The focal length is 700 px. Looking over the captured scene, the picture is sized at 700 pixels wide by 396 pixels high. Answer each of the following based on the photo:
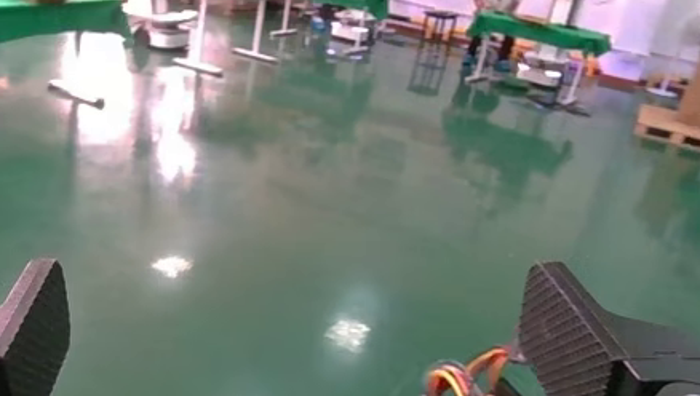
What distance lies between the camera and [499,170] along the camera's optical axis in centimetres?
465.4

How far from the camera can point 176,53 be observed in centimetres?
623.5

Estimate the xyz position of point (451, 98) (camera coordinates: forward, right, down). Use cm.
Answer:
(616.2, 83.2, -83.9)

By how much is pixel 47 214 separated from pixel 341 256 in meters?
1.328

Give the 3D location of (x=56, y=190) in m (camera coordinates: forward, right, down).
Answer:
(3.188, -1.404, -0.038)

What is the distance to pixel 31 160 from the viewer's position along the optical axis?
344.9 centimetres

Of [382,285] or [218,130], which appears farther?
[218,130]

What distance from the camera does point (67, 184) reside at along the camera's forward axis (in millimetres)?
3292

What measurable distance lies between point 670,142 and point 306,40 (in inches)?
140.38

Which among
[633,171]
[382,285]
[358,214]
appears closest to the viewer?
[382,285]

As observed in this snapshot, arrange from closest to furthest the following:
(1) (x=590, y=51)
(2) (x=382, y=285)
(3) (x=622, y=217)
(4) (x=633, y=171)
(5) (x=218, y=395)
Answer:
(5) (x=218, y=395) < (2) (x=382, y=285) < (3) (x=622, y=217) < (4) (x=633, y=171) < (1) (x=590, y=51)

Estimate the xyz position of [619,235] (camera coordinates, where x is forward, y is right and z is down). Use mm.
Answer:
(4195, 1502, 221)

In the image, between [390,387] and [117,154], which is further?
[117,154]

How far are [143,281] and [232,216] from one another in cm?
79.4

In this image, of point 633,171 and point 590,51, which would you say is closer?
point 633,171

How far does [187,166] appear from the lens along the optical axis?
150.06 inches

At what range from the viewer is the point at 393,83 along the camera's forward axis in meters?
6.339

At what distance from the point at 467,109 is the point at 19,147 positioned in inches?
141.06

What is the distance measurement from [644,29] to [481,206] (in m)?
4.702

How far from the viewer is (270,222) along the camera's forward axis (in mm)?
3351

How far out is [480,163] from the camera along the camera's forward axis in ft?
15.474

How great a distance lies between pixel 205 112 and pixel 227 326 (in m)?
2.588

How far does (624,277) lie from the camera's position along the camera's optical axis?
371.5 centimetres
